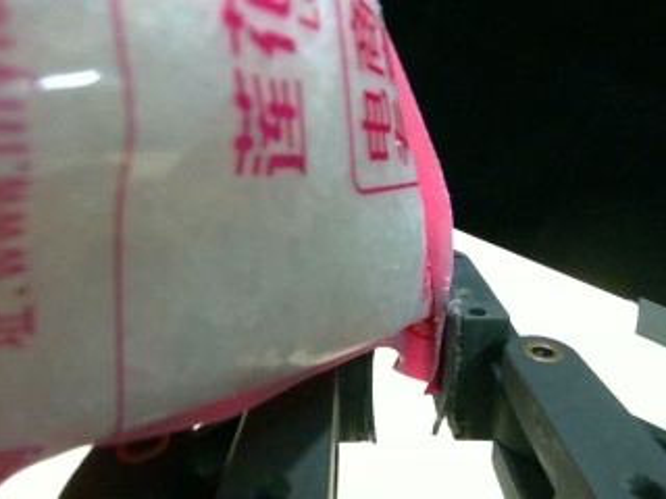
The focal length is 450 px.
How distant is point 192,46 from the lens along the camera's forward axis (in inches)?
1.72

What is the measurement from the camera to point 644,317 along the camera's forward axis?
26.3cm

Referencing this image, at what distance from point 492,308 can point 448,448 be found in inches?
4.47

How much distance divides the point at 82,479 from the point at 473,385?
0.059 meters

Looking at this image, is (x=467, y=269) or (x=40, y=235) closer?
(x=40, y=235)

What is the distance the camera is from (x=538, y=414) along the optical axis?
0.196 feet

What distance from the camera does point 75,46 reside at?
0.040 meters

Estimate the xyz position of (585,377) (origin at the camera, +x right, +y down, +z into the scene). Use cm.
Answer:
(3.7, 1.9, 6.4)

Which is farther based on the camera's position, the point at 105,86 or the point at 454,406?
the point at 454,406

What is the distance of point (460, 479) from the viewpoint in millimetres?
159

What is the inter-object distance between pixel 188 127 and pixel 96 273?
0.054 feet

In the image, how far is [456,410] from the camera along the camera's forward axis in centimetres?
7.9

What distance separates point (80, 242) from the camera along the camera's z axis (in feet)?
0.141

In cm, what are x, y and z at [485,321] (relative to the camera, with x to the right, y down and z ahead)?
(2.6, 1.2, 7.5)

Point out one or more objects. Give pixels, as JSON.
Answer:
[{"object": "translucent pink-printed bag", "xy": [175, 208]}]

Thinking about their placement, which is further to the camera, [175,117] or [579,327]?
[579,327]

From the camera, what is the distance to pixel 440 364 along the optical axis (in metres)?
0.084
